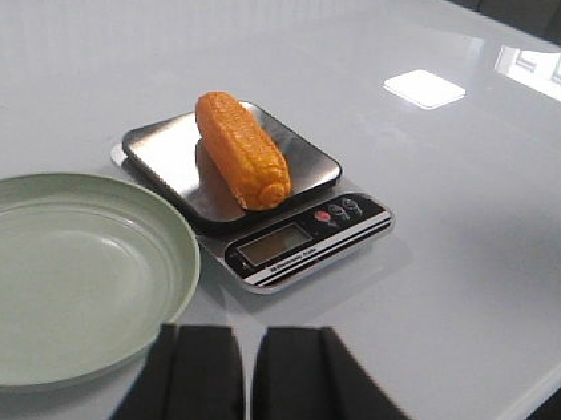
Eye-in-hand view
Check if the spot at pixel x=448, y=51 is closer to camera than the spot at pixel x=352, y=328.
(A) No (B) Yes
A
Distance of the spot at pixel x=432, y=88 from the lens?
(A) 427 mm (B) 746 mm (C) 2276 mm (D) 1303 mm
B
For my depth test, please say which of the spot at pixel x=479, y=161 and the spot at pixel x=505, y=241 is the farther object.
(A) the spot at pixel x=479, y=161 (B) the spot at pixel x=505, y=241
A
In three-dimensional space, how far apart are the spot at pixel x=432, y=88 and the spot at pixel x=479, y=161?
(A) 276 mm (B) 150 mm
B
